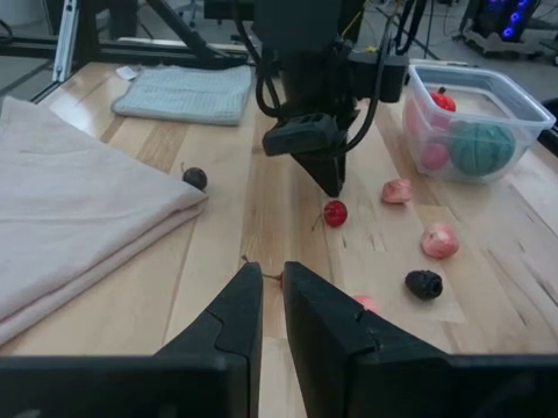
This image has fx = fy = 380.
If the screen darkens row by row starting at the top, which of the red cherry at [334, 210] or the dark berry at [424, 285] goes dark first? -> the red cherry
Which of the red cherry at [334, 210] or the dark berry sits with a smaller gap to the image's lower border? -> the dark berry
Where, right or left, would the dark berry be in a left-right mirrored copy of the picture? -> left
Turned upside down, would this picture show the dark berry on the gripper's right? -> no
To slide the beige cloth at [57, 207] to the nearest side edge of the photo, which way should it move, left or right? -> left
